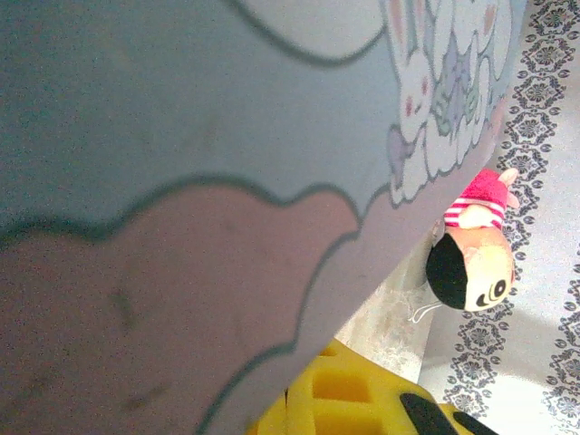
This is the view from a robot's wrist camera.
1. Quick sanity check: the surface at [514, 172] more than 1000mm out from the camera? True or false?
False.
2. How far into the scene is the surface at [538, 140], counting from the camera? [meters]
Around 0.574m.
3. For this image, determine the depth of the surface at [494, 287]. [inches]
Around 15.6in.
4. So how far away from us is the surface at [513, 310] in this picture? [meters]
Around 0.578m.
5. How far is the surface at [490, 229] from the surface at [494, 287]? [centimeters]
Around 6.8cm.
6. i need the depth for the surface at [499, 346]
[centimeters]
Around 58.5cm.
